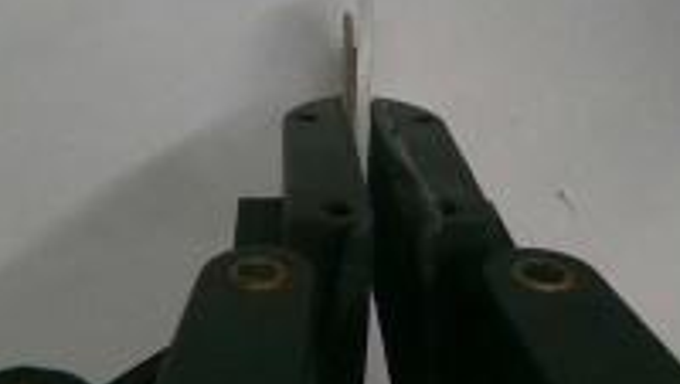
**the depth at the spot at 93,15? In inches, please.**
4.5

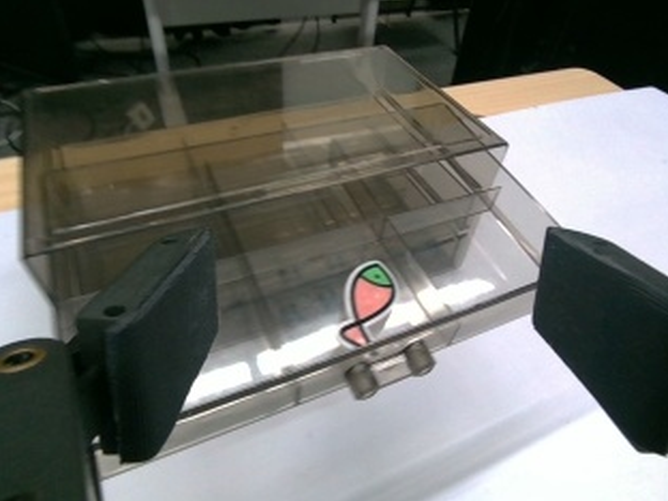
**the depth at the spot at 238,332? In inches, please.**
7.5

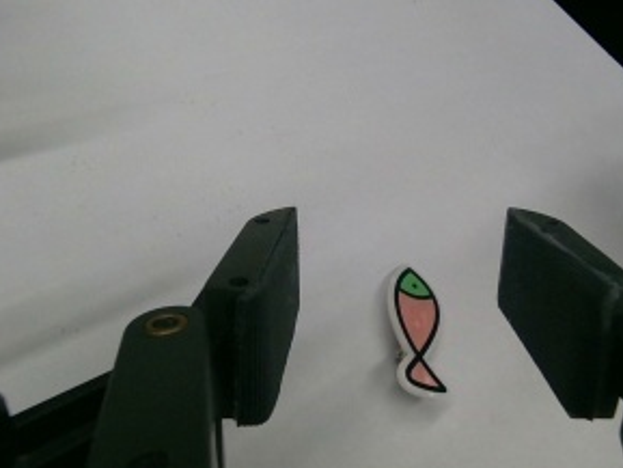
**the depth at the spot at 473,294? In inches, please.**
7.6

